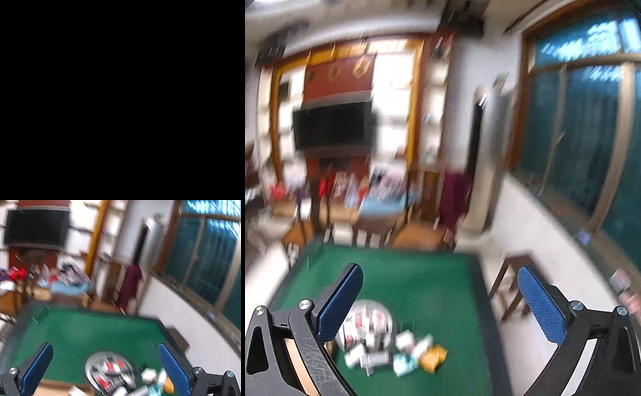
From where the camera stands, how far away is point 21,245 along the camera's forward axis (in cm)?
156.4

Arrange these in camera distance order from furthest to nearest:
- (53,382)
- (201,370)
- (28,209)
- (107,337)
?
(28,209) → (107,337) → (53,382) → (201,370)

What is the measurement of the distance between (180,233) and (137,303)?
1532 millimetres

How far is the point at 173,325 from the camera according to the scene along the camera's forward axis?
1.622m

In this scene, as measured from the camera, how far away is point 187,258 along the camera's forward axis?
1.657 m

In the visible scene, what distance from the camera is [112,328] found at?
68.5 cm

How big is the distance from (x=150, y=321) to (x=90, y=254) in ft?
5.388

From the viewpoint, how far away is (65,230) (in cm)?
171.9

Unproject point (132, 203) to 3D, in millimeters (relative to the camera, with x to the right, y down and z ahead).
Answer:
(254, -1623, 1800)

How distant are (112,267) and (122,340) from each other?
0.931 m

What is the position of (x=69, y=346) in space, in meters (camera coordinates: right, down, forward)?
(-0.208, 0.201, 0.482)

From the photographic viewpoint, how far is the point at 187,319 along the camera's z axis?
4.662 feet

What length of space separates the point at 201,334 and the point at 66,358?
1342 mm

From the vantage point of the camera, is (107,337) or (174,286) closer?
(107,337)

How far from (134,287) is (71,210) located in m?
1.557

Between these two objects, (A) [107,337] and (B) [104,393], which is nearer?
(B) [104,393]

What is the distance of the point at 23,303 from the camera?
36.63 inches

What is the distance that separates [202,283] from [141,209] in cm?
156.0

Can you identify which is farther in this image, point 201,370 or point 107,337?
point 107,337

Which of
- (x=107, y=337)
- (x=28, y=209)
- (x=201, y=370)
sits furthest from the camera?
(x=28, y=209)

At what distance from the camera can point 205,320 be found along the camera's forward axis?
1.163 m

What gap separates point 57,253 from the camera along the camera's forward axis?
6.412 feet

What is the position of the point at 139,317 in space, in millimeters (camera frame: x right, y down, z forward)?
(130, 133, 877)
